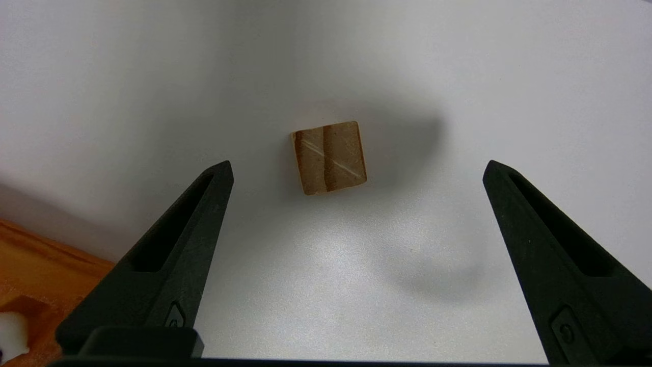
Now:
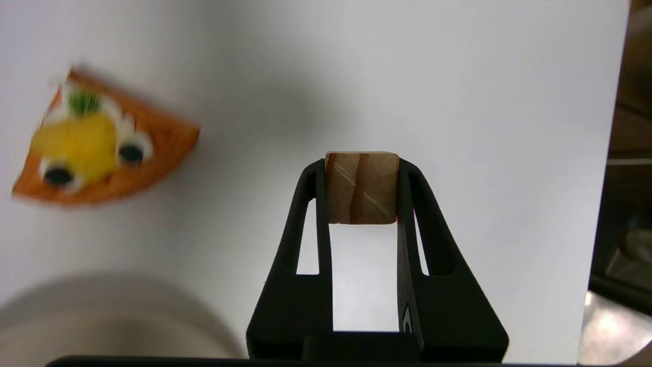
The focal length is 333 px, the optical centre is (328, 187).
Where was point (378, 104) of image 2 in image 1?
[429, 208]
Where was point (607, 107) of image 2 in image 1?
out of view
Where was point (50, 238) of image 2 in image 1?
out of view
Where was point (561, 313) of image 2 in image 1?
out of view
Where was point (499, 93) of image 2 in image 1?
[597, 198]
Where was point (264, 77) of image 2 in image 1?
[260, 160]
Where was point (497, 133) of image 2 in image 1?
hidden
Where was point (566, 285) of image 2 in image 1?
out of view
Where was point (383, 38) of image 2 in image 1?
[451, 109]
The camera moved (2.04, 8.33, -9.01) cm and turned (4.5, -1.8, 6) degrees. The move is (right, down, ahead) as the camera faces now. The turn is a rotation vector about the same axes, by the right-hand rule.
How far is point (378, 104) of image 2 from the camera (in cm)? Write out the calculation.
Same point in image 1: (429, 208)
Lens distortion: small
With the camera's turn undone = (429, 208) rotated by (-4.5, 1.8, -6) degrees = (444, 223)
Shift in y = 223 − 104 = 119 px
Pixels from centre = 223 − 187 = 36 px
Depth = (focal length × move down − pixels from centre × move ahead) / shift = (333 × 8.33 − 36 × (-9.01)) / 119 = (2773.89 − (-324.36)) / 119 = 3098.25 / 119 = 26.0 cm
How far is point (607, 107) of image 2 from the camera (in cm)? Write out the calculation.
Same point in image 1: out of view, so can't triangulate
Depth ≈ 29.5 cm
